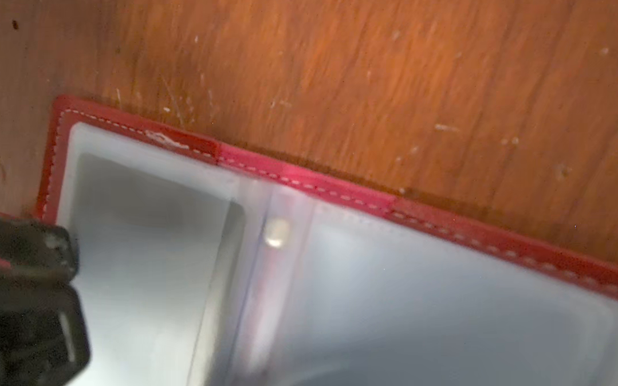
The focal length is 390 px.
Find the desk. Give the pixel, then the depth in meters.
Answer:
(451, 25), 0.087 meters

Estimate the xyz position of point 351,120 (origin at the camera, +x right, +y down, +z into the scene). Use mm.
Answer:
(9, -15, 92)

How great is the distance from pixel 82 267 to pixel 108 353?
0.03 m

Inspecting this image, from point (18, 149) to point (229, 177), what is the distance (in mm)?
82

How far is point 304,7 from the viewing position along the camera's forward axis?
9.3 centimetres

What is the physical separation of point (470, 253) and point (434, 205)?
0.01 m

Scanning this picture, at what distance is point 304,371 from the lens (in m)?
0.09

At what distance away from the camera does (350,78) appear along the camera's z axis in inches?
3.60

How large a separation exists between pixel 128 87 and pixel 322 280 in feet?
0.24

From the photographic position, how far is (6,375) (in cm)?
5.3

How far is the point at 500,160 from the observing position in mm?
86

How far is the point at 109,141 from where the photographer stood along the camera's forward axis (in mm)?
104

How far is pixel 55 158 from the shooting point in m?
0.11

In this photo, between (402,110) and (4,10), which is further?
(4,10)

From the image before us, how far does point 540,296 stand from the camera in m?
0.08

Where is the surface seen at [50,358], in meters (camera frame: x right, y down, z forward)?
(-0.044, 0.027, 0.058)
